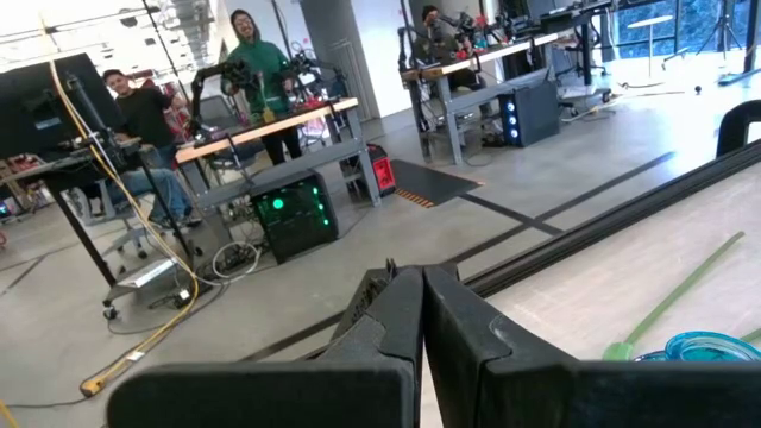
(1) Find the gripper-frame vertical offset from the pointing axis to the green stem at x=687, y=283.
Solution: Down by 12.0 centimeters
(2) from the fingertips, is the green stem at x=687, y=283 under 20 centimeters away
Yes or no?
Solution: No
